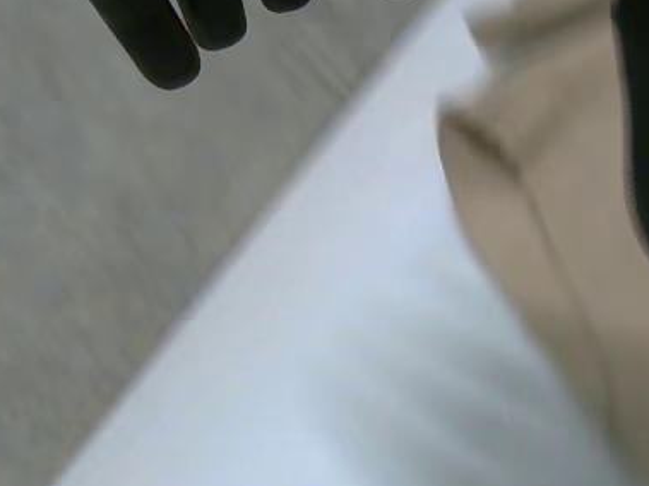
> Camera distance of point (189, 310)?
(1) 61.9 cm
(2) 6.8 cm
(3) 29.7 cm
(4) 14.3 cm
1
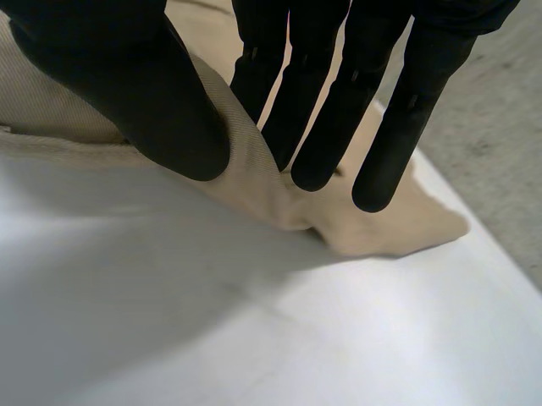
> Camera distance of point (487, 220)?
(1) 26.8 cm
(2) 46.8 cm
2
